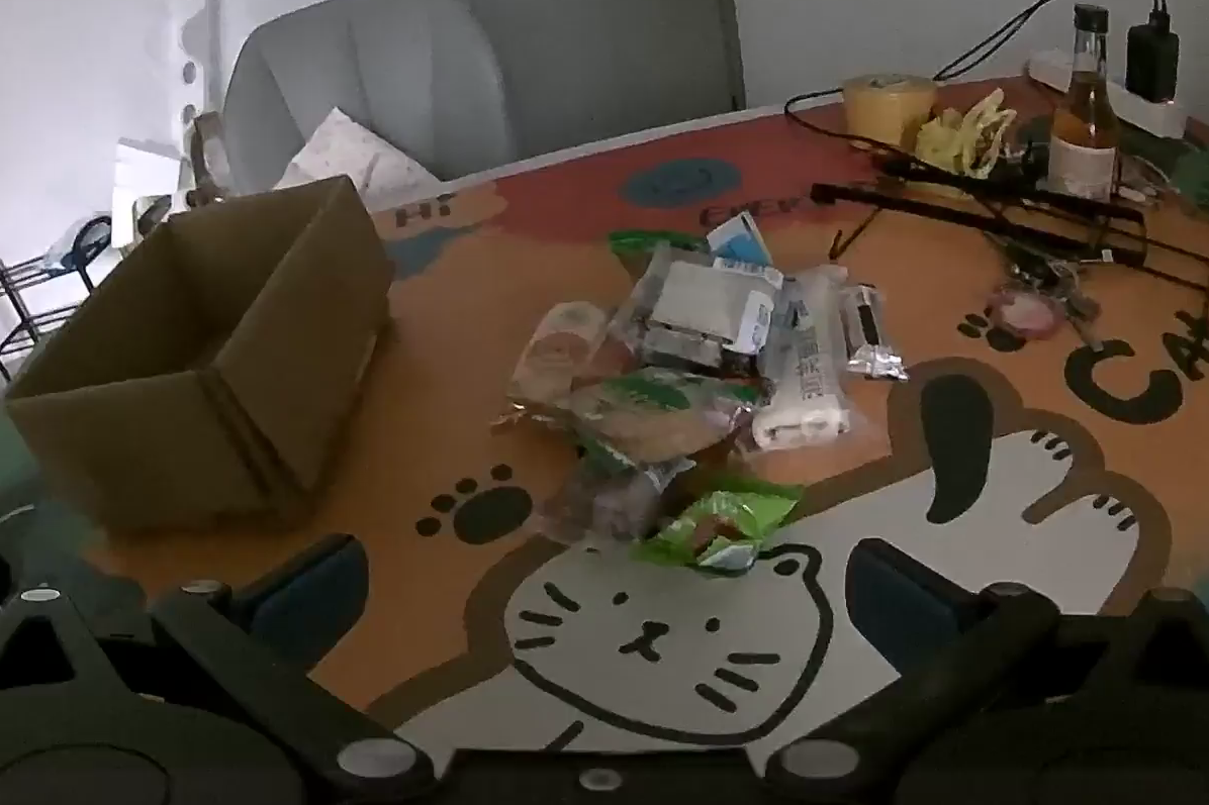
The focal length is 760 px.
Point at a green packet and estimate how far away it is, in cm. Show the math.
Location: (722, 530)
Edge pixels: (701, 497), (755, 562)
Size in pixels = sqrt((755 - 701)^2 + (562 - 497)^2) = 85 px
Physical size ≈ 3.3 cm
Distance from the camera = focal length * physical size / size in pixels = 760 * 3.3 / 85 = 29.5 cm
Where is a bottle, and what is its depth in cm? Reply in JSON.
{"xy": [1087, 124], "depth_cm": 42.6}
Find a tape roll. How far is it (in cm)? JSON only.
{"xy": [885, 106], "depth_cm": 55.8}
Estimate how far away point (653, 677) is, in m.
0.257
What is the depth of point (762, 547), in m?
0.295
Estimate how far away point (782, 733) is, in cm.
22.8
